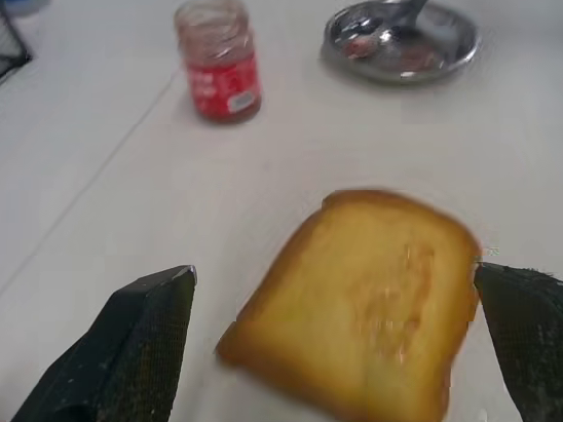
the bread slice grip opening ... 103 millimetres.
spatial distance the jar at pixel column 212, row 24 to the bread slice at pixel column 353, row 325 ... 223 millimetres.
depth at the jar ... 278 millimetres.
